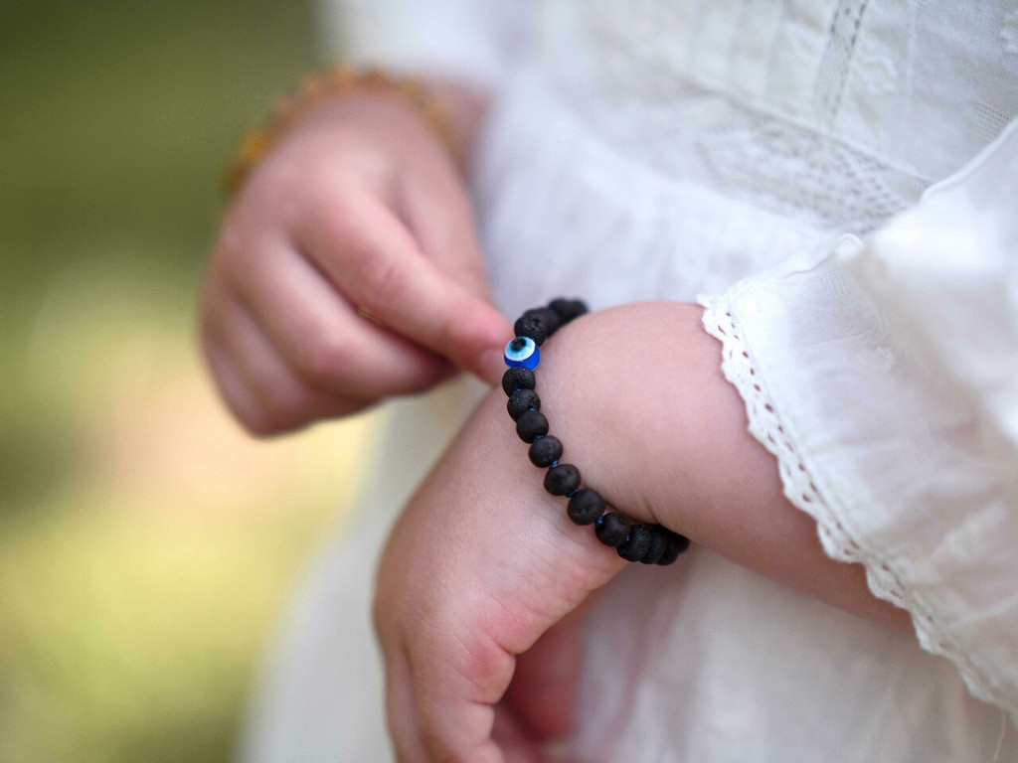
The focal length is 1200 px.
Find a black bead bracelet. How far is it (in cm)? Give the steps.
Location: (553, 450)
Edges: (514, 326), (644, 563)
Apparent size = √((644 − 514)² + (563 − 326)²) = 270 px
Real size ≈ 4.8 cm
Distance from the camera = focal length × real size ÷ apparent size = 1200 × 4.8 ÷ 270 = 21.3 cm
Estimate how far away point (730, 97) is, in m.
0.243
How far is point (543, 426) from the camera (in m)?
0.209
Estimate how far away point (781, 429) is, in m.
0.196
